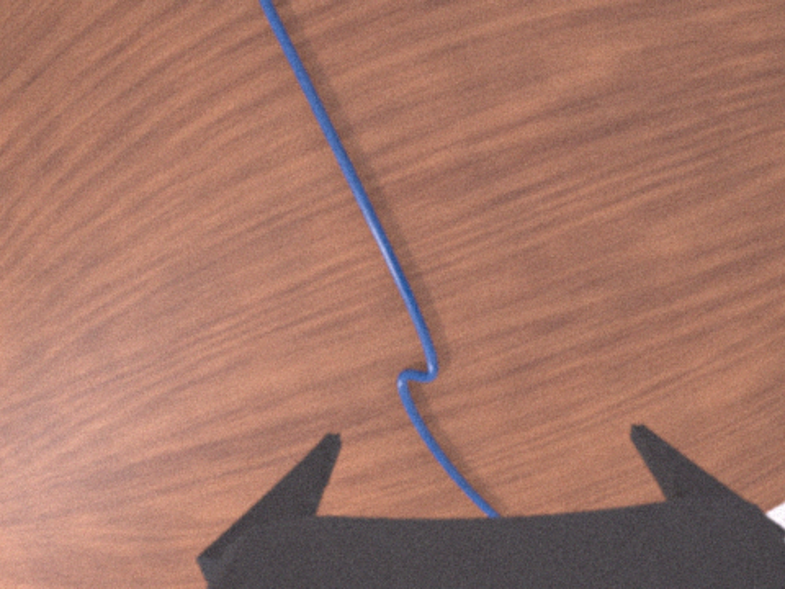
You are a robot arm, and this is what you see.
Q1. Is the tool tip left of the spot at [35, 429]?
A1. no

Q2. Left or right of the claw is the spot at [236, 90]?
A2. left

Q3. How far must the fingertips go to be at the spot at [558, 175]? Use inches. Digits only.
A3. 6.3

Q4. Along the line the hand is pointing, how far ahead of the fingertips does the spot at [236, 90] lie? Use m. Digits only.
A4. 0.123

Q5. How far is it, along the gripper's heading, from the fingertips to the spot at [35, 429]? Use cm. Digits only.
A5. 11.6

